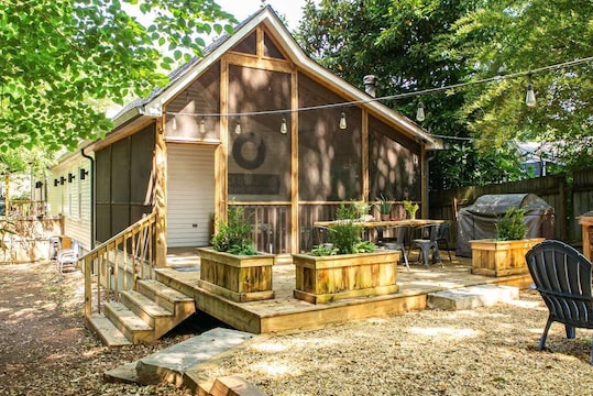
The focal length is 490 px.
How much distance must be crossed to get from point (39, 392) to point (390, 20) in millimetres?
13327

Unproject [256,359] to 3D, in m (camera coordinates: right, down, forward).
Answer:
(-0.34, 1.38, 4.18)

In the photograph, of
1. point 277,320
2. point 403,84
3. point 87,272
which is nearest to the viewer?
point 277,320

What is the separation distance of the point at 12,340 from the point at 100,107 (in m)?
16.4

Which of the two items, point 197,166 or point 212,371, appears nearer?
point 212,371

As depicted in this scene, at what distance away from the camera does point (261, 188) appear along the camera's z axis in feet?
29.5

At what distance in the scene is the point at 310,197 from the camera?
9.57m

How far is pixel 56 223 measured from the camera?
56.9 ft

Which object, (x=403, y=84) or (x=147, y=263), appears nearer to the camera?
(x=147, y=263)

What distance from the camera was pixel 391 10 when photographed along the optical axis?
12.4 metres

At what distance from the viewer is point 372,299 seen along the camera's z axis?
19.0 feet

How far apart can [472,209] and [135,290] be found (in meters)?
6.46

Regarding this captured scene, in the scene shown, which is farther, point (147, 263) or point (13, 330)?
point (147, 263)

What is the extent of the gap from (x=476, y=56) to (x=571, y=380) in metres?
7.03

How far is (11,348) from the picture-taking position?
6.57m

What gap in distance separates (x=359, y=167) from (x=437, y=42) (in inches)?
226

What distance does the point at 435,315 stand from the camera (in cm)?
581

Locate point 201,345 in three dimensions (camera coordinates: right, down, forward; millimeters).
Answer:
(-914, 1429, 4723)

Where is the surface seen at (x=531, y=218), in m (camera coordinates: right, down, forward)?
(4.24, 0.36, 8.85)

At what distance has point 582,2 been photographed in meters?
7.83

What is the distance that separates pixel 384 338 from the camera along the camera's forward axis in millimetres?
4811

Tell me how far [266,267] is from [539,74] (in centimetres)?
598

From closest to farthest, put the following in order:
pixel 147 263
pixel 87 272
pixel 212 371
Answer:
pixel 212 371 < pixel 87 272 < pixel 147 263
